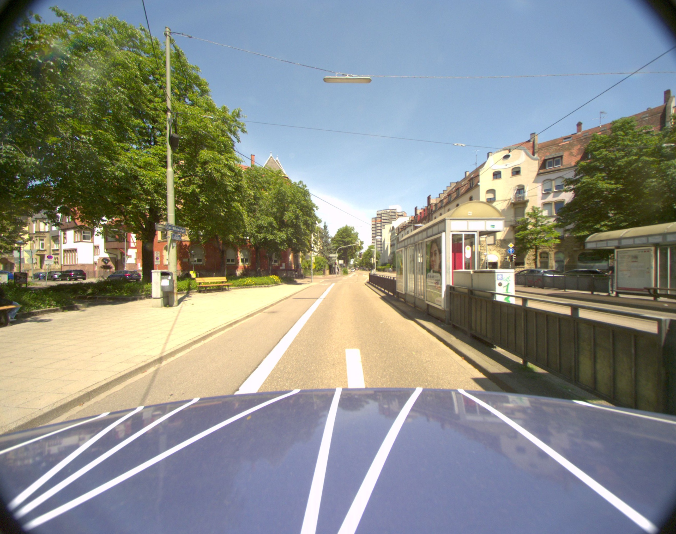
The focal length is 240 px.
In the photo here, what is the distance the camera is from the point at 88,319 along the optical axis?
6.97 metres

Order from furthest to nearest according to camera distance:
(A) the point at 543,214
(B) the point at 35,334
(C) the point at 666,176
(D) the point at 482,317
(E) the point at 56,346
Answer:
(A) the point at 543,214 > (C) the point at 666,176 > (B) the point at 35,334 > (E) the point at 56,346 > (D) the point at 482,317

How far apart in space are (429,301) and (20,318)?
1086cm

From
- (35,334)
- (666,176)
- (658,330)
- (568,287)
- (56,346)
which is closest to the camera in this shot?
(56,346)

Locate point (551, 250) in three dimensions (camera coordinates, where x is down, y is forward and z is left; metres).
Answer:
(-2.75, 33.73, -30.21)

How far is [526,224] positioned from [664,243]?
1150 inches

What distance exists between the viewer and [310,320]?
7595mm

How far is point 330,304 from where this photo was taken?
1096 cm

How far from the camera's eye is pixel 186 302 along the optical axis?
1055 centimetres

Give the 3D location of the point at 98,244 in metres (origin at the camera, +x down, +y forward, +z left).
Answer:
(-4.46, 41.66, 42.18)

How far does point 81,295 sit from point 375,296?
14904mm

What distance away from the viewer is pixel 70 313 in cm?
748

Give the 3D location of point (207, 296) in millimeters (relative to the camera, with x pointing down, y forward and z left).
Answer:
(1433, 12679, 7045)

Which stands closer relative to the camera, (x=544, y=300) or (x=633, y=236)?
(x=633, y=236)

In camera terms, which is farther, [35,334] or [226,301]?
[226,301]

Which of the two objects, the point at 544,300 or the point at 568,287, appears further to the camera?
the point at 568,287

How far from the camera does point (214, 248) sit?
33377mm

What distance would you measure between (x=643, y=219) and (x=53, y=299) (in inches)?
1342

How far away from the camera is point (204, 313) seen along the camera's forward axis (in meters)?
8.31

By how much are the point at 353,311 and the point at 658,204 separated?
21.9 metres

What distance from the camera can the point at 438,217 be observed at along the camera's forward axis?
186ft

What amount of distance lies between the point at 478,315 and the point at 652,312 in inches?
342

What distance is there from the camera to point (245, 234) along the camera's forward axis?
19673mm
